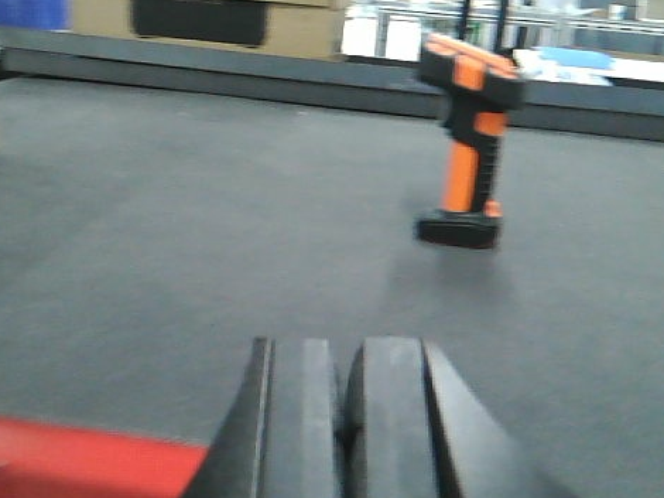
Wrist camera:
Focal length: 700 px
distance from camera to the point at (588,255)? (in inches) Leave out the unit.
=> 25.1
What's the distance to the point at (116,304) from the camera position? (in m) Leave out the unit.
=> 0.498
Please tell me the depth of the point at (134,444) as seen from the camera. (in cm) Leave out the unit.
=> 36.3
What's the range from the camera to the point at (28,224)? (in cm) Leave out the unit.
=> 62.3
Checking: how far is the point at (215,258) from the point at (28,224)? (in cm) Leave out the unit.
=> 17.9
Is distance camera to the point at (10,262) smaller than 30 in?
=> yes
